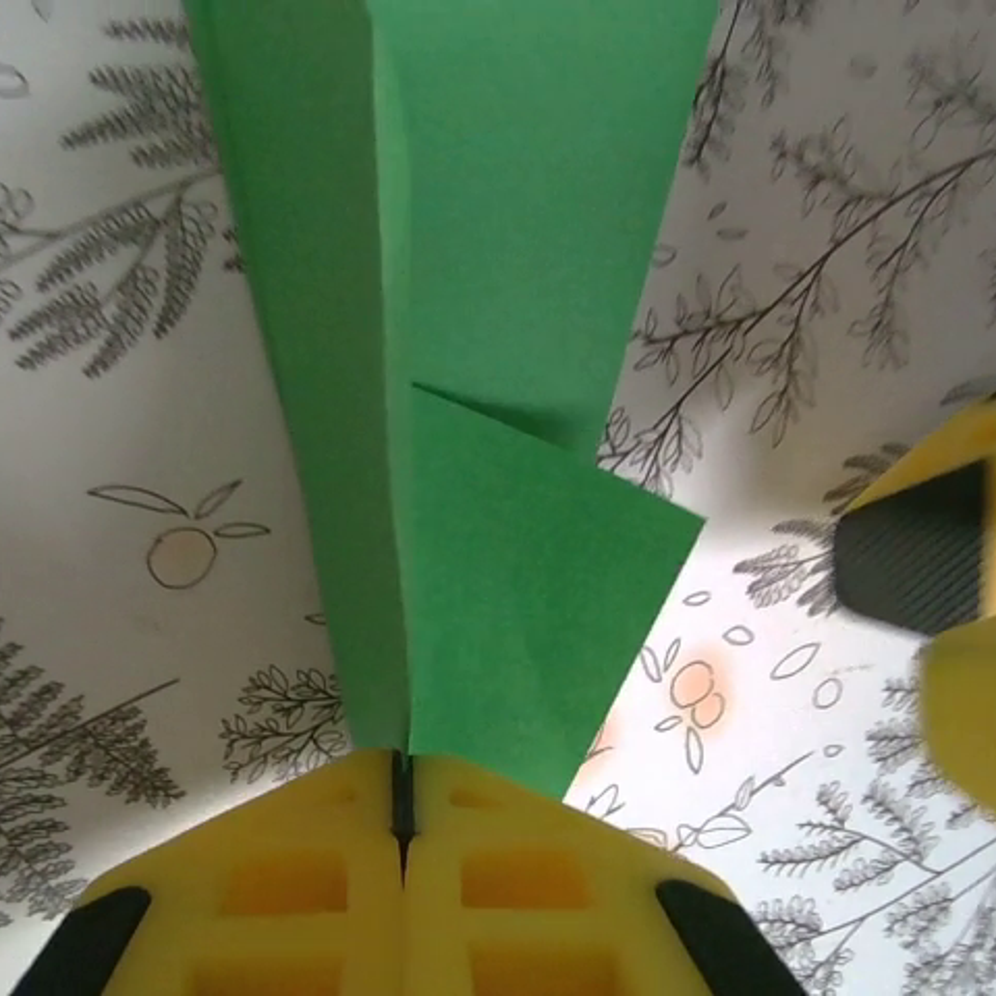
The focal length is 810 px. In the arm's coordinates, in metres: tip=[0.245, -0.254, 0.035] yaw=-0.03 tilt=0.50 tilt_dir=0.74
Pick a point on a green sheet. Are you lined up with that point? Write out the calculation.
Green sheet: pixel (451, 167)
Where the gripper would land: (348, 732)
Gap right in the image ~ 0.016 m
Gap up in the image ~ 0.078 m
Image right, in the arm's axes = (cos(yaw), sin(yaw)) = (cos(-0.03), sin(-0.03)) = (1.000, -0.030)
Image up, in the arm's axes = (-sin(yaw), cos(yaw)) = (0.030, 1.000)
Move = gap right * image right + gap up * image up = 0.016 * (1.000, -0.030) + 0.078 * (0.030, 1.000) = (0.018, 0.078) m
New position = tip + move = (0.245, -0.254) + (0.018, 0.078) = (0.263, -0.176) m
Distance to move = sqrt(0.018**2 + 0.078**2) = 0.080 m
Lined up (within 0.02 m)? 0.080 >= 0.02, so no
